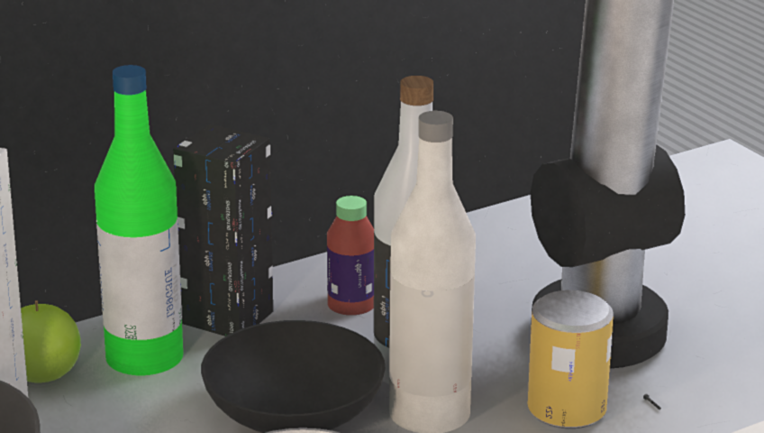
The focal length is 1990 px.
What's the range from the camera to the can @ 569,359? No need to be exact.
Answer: The camera is 1.8 m from the can @ 569,359.
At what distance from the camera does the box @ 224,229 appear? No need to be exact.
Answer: About 1.9 m from the camera.
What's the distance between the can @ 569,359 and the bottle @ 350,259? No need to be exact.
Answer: They're about 0.3 m apart.
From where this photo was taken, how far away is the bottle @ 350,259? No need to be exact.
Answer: Around 2.0 m.
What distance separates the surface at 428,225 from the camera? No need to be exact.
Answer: That's 1.7 m.
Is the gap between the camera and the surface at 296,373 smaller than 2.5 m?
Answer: yes
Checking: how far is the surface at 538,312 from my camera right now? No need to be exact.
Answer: The depth is 1.8 m.
